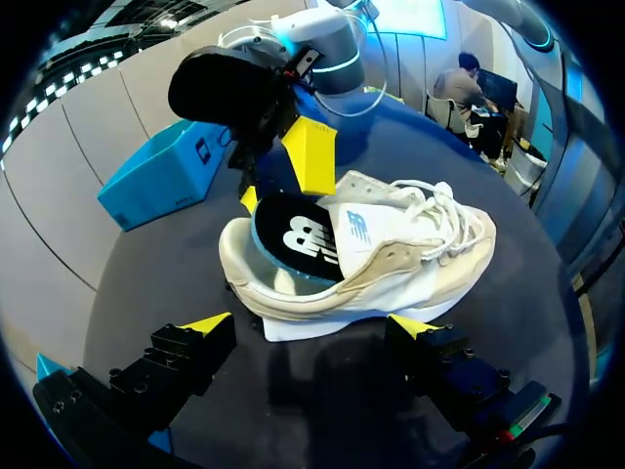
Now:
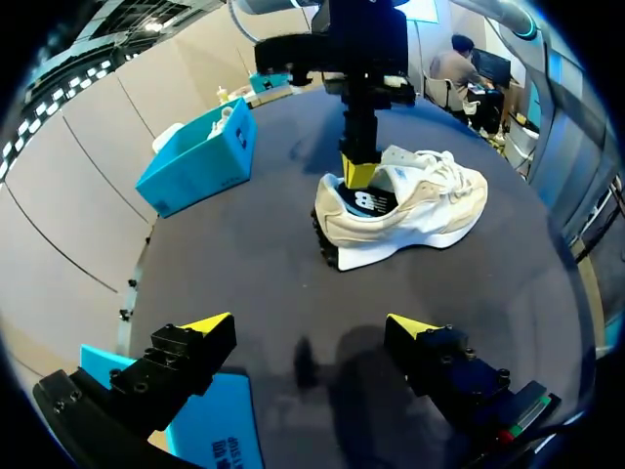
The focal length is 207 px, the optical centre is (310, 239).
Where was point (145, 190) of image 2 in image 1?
[105, 200]
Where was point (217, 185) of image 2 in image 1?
[172, 203]
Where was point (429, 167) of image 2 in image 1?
[413, 207]
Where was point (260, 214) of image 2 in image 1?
[202, 246]
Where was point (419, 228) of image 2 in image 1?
[380, 308]
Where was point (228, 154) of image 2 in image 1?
[181, 171]
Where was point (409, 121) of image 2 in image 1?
[402, 139]
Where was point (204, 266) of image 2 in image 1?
[143, 297]
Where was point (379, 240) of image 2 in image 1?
[315, 319]
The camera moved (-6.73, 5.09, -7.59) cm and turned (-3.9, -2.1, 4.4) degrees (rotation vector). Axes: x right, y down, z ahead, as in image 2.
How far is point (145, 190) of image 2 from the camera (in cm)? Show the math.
Match in image 1: (105, 200)
Lens distortion: too large to triangulate
Depth by eye ≈ 40.0 cm
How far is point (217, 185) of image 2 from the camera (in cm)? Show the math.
Match in image 1: (172, 203)
Lens distortion: too large to triangulate
Depth by eye ≈ 45.4 cm
